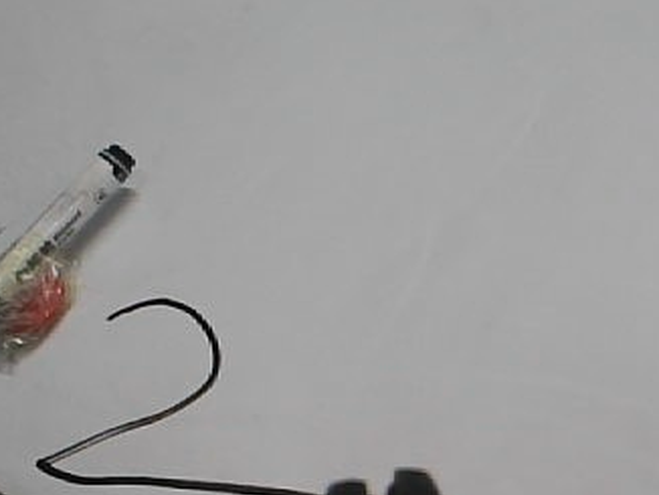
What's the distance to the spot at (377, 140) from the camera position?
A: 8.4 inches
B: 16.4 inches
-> B
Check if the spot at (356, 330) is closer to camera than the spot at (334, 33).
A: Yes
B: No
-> A
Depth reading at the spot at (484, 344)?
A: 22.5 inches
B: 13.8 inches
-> B
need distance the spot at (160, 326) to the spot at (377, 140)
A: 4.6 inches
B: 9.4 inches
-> A
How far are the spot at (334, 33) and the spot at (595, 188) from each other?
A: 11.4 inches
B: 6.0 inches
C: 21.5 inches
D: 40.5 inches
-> B
